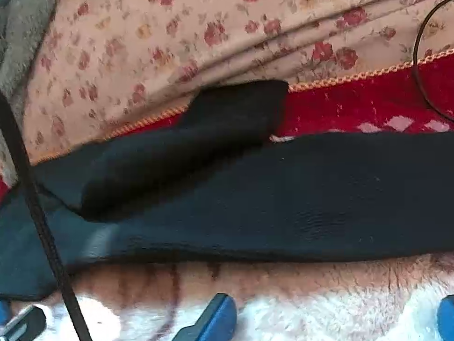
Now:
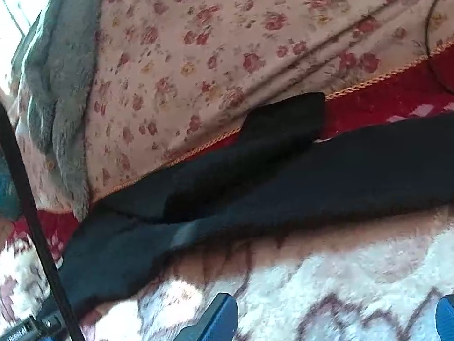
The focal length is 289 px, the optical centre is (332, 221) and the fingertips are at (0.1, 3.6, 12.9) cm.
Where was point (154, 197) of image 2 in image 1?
[72, 180]
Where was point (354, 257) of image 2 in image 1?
[312, 309]
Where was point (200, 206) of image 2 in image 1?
[121, 203]
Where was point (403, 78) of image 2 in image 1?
[380, 83]
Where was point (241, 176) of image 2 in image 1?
[177, 168]
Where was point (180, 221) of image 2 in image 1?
[98, 219]
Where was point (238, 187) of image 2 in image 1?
[171, 183]
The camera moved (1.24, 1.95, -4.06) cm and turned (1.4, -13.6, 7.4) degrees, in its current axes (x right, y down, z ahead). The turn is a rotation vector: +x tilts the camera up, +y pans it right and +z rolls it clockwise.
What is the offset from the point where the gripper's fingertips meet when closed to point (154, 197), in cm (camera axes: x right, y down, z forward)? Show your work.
Match in image 1: (72, 180)
Lens distortion: too large to triangulate
Depth by eye ~ 27.1 cm
Right of the camera ~ -19.4 cm
Down from the camera ~ -2.6 cm
Offset = (right, down, depth) - fingertips = (-19.4, -2.6, 27.1) - (0.1, 3.6, 12.9) = (-19.5, -6.2, 14.2) cm
Between the fingers? no
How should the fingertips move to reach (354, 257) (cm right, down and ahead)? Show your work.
Match in image 1: (312, 309)
Lens distortion: small
Without the rotation = (312, 309) rotated by (-1.4, 13.6, -7.4) degrees = (393, 316)
Parallax in y = 316 - 257 = 59 px
Pixels from centre = 316 - 221 = 95 px
Depth = (focal length * move down - pixels from centre * move ahead) / parallax = (289 * 1.95 - 95 * (-4.06)) / 59 = (563.55 - (-385.7)) / 59 = 949.25 / 59 = 16.1 cm
Right of the camera = (x - centre x) * depth / focal length = (354 - 332) * 16.1 / 289 = 1.2 cm
Down from the camera = (y - centre y) * depth / focal length = (257 - 221) * 16.1 / 289 = 2.0 cm
Offset = (right, down, depth) - fingertips = (1.2, 2.0, 16.1) - (0.1, 3.6, 12.9) = (1.1, -1.6, 3.2) cm
Between the fingers? no
